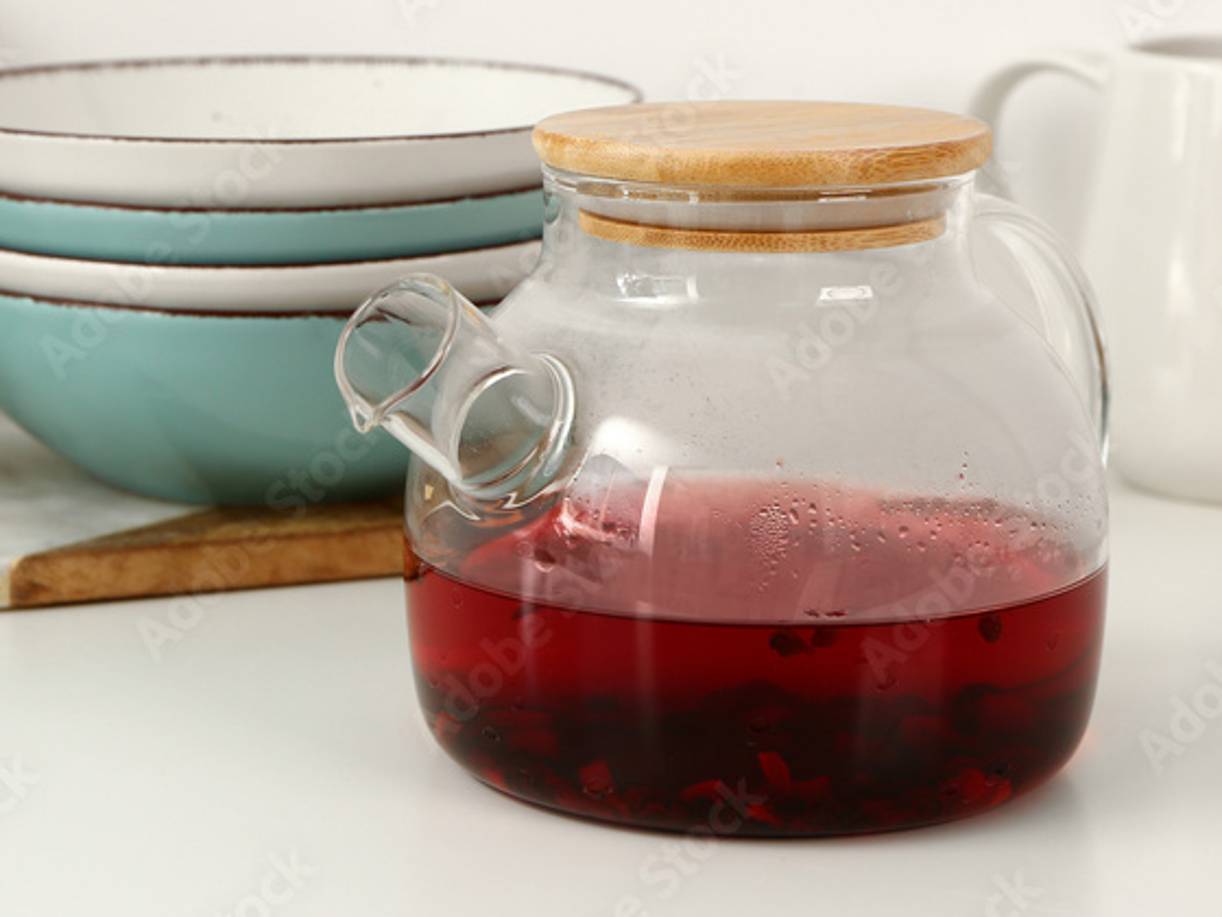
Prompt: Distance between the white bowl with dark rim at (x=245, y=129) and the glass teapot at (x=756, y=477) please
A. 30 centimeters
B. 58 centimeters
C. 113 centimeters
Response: A

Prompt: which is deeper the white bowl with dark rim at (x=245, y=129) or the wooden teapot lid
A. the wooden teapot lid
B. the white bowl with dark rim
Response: B

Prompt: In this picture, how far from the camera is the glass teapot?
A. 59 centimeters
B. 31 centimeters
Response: A

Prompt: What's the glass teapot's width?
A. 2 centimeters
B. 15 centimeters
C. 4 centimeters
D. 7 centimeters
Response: B

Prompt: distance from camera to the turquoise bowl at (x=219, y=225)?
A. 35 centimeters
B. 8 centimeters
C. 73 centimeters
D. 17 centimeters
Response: C

